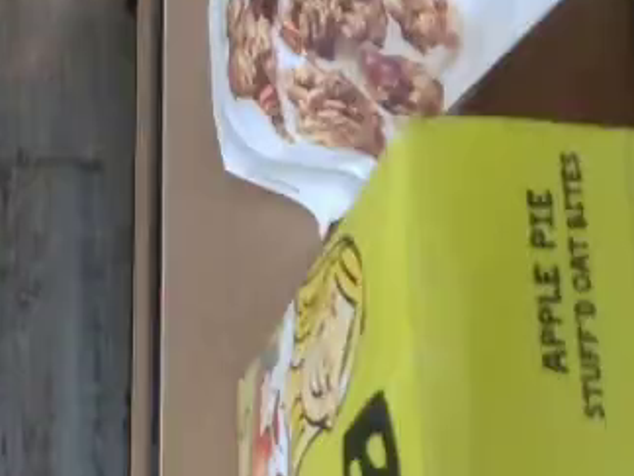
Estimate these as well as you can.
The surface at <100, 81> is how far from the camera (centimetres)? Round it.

The camera is 117 centimetres from the surface at <100, 81>.

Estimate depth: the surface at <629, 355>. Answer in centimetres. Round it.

It's roughly 17 centimetres from the lens.

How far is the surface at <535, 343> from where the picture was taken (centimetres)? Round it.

Somewhere near 17 centimetres.

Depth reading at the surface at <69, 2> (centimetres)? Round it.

I'd say 120 centimetres.

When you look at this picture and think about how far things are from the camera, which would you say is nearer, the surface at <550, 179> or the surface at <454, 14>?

The surface at <550, 179> is the nearer one.

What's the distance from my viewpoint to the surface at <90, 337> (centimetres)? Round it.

It's roughly 106 centimetres from the lens.

